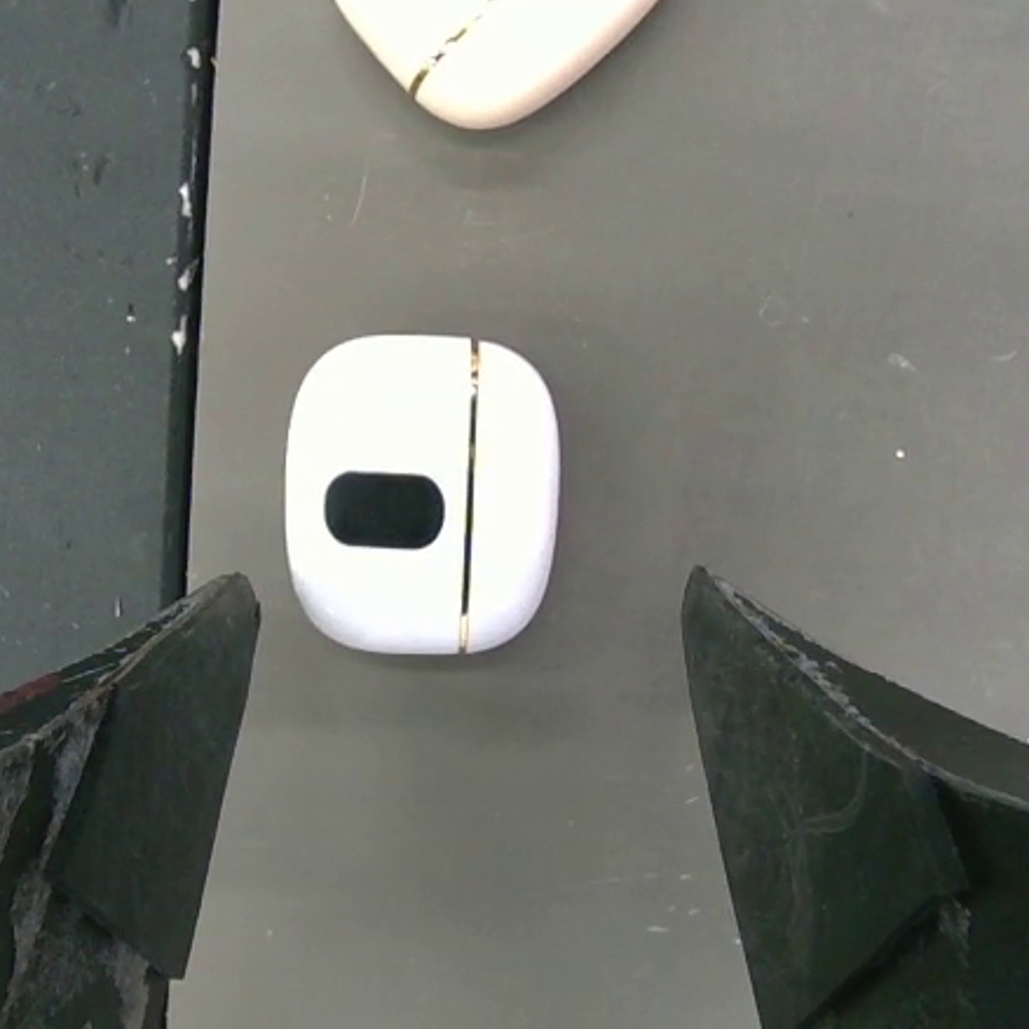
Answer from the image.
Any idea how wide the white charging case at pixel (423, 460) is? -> 1.7 inches.
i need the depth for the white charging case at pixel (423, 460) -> 5.7 inches.
